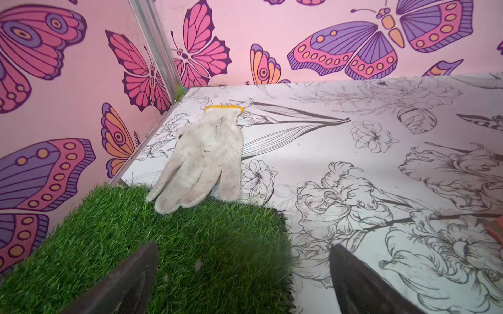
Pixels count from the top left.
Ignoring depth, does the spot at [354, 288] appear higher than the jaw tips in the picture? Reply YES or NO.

NO

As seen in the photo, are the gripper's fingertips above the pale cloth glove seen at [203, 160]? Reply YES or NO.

NO

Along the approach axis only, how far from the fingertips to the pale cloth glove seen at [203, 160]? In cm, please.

16.6

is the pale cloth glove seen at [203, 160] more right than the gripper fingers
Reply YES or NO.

NO

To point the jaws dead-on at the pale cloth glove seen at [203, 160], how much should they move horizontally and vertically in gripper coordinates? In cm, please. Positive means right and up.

-5.8, -3.8

